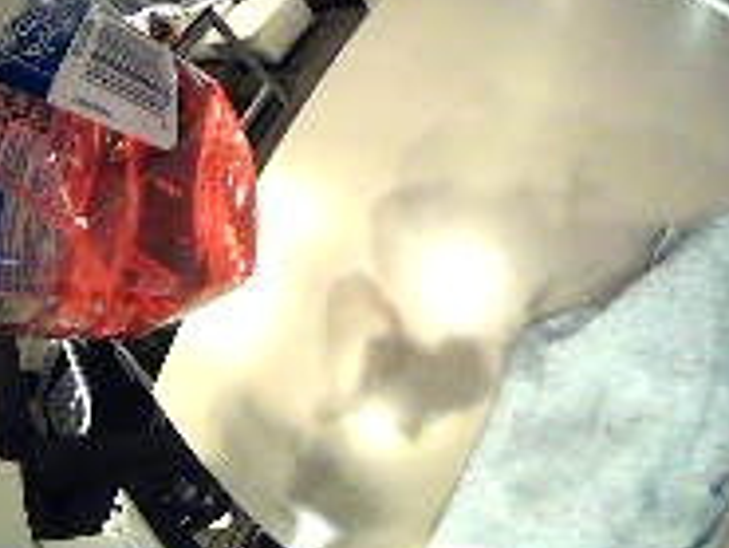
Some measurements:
<question>Estimate the real-world distance between the table at 494,104 and pixel 478,415.
a) 0.18 m
b) 0.30 m</question>
<answer>b</answer>
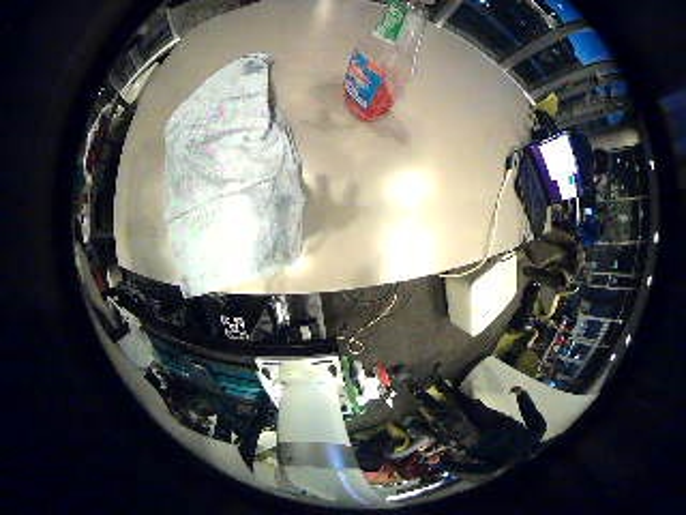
<question>Estimate the real-world distance between pixel 232,162 and the beige table at 408,194.
a) 0.15 m
b) 0.62 m
c) 1.28 m
d) 0.30 m</question>
<answer>d</answer>
